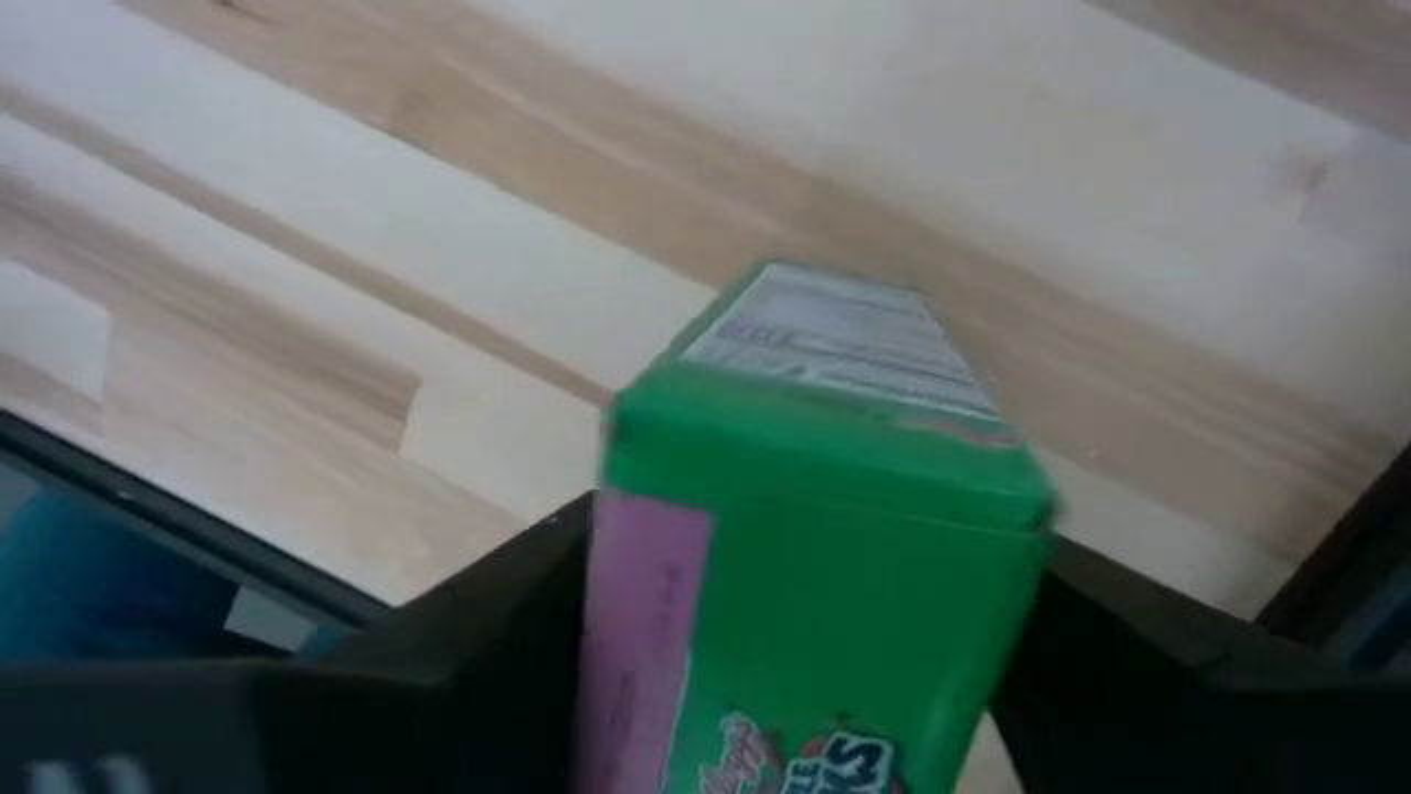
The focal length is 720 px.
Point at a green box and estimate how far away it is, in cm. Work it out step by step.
Position in the image: (821, 552)
Endpoints: (596, 521), (1045, 555)
Size in pixels = √((1045 - 596)² + (555 - 521)²) = 450 px
Actual size ≈ 4.0 cm
Depth = focal length · actual size / size in pixels = 720 · 4.0 / 450 = 6.4 cm
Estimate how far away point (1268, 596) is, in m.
0.185
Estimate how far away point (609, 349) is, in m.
0.203
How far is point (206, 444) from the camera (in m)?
0.248
